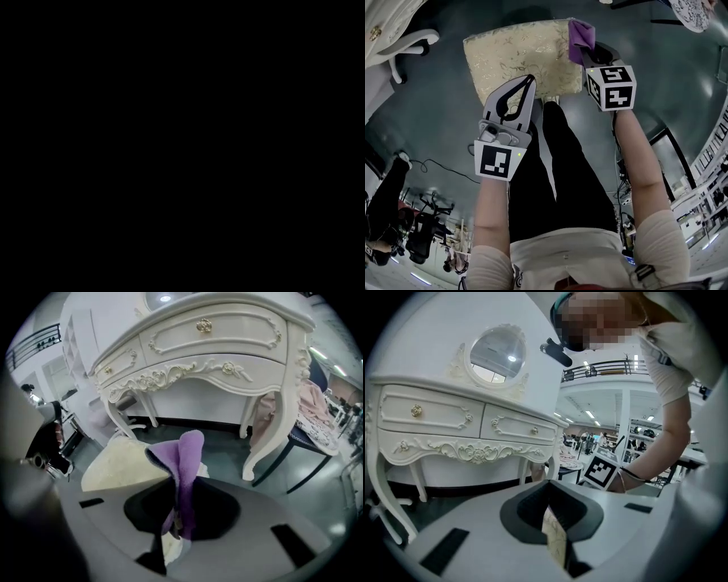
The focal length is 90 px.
Euclidean the seat located at x=119, y=461–the cloth located at x=190, y=456 (cm): 21
viewer distance to the spot at x=109, y=475 (cm): 16
the seat located at x=119, y=461 camera range (cm): 19
the spot at x=203, y=421 observed depth (cm): 80
depth at the spot at x=140, y=436 (cm): 98
camera depth of the spot at x=246, y=462 (cm): 40
